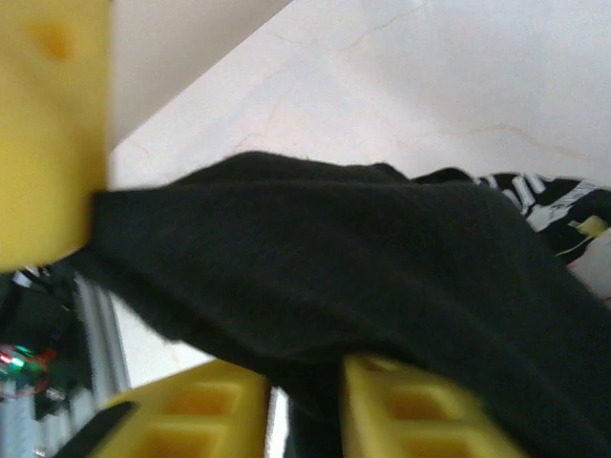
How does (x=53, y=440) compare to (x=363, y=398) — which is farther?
(x=53, y=440)

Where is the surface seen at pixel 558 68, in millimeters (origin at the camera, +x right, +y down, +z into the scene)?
(216, -136, 315)

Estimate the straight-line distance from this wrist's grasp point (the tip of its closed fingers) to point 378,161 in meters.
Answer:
0.281

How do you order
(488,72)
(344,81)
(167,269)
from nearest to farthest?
1. (167,269)
2. (488,72)
3. (344,81)

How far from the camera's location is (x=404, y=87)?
38.0 centimetres

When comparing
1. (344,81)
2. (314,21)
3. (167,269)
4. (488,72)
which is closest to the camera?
(167,269)

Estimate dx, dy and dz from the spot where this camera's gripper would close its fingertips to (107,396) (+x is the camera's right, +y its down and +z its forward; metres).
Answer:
(-0.189, 0.126, 0.261)

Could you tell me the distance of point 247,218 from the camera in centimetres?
6.9

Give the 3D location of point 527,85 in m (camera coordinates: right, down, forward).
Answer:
(0.193, -0.124, 0.320)

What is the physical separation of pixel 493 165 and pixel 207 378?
29.4cm

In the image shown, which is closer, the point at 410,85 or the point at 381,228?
the point at 381,228

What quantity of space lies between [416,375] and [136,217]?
6.1 cm

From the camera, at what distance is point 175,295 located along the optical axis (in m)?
0.066

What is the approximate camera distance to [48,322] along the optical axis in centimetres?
39.5

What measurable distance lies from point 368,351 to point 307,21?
1.761 feet

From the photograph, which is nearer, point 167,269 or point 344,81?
point 167,269

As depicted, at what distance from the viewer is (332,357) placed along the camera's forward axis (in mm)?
77

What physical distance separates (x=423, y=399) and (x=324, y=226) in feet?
0.124

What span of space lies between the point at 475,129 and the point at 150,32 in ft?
1.640

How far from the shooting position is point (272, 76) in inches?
19.16

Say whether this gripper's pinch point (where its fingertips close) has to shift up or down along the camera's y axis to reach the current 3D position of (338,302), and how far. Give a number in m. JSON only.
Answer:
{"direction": "up", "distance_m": 0.020}

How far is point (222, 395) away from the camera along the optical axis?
0.072 m

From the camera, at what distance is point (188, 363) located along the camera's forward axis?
0.333 meters

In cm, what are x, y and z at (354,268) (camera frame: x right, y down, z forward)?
(1.0, 0.8, 7.3)

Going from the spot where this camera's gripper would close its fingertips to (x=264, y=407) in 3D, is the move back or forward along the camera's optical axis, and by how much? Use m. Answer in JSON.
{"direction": "back", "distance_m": 0.026}

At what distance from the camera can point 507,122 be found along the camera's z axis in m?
0.311
